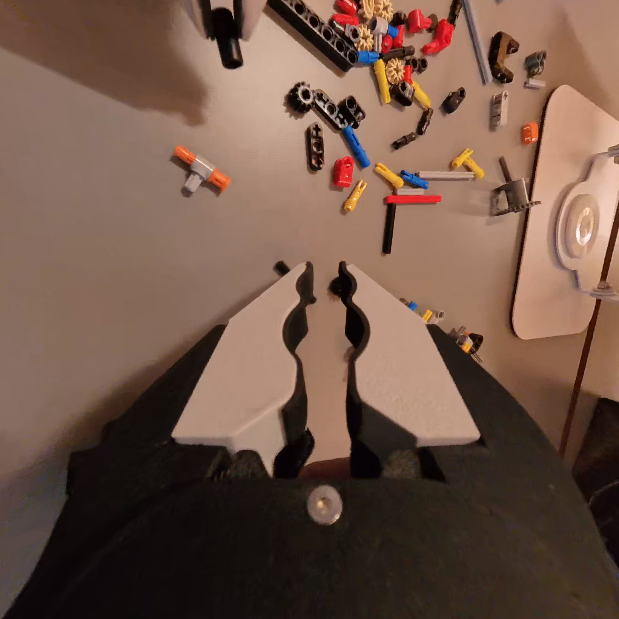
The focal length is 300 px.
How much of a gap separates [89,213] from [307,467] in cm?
17.9

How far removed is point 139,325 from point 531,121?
320 millimetres

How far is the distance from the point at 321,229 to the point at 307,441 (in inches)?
5.12

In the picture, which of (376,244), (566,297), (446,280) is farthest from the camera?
(566,297)

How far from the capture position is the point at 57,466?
5.49 inches

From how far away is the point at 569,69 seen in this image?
0.241 m

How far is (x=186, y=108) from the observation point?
0.131 metres

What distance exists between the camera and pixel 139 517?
0.168 ft

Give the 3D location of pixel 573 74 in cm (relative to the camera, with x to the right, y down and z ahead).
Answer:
(23.7, -21.0, 24.6)

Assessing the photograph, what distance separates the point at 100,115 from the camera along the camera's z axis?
120 mm

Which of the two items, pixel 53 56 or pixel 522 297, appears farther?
pixel 522 297

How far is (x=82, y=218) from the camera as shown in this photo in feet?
0.408

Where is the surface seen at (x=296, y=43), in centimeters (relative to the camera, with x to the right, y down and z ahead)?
(-0.6, -13.1, 14.4)

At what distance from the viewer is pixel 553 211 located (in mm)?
265

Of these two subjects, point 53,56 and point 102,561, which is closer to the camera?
point 102,561

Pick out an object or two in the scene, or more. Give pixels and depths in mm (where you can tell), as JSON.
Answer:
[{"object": "tube", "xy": [230, 46], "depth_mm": 106}, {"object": "small black pin", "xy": [334, 285]}, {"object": "long black beam", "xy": [310, 24], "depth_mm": 137}, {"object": "pale board", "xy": [565, 214], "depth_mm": 266}]

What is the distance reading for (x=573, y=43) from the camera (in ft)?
0.776

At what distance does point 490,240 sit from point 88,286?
0.876ft
